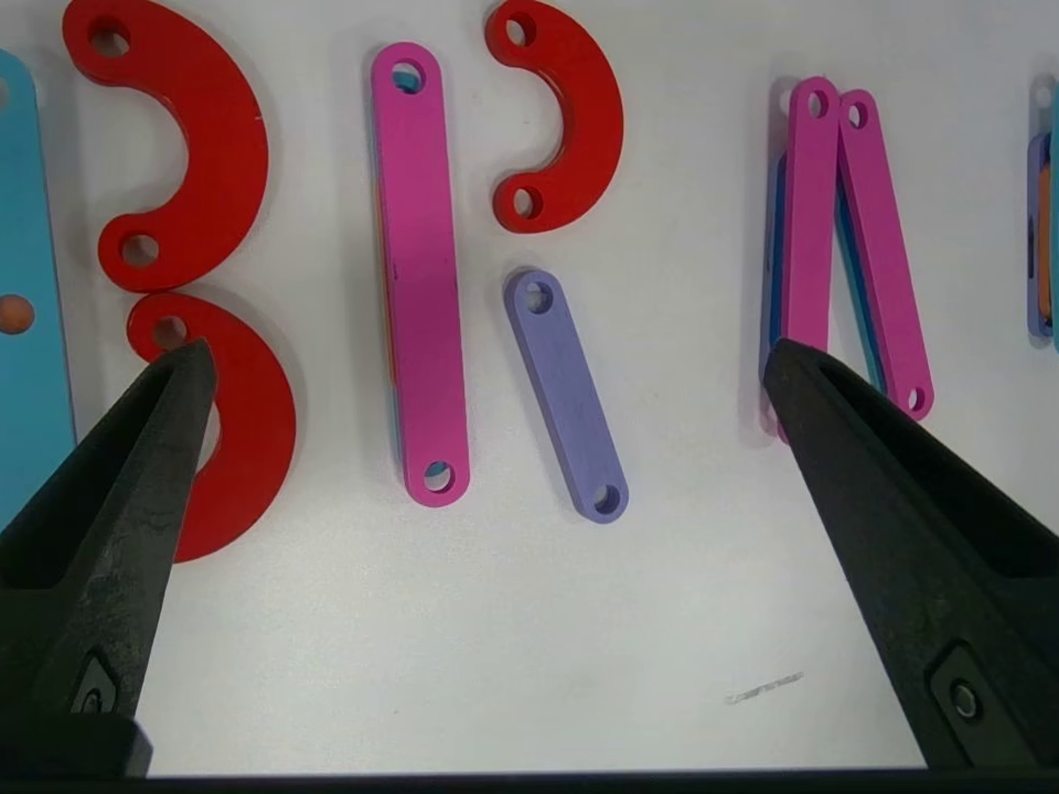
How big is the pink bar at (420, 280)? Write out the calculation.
True span ≈ 13.2 cm
Edge pixels: (404, 43), (436, 506)
Span in the image = √((436 - 404)² + (506 - 43)²) = 464 px
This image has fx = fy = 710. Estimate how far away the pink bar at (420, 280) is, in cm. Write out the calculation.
Depth = focal length × true span / span in the image = 710 × 13.2 / 464 = 20.2 cm
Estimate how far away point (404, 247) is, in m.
0.202
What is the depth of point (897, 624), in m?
0.088
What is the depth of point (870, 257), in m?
0.263
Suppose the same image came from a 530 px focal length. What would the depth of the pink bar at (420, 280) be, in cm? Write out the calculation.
Depth = focal length × true span / span in the image = 530 × 13.2 / 464 = 15.1 cm
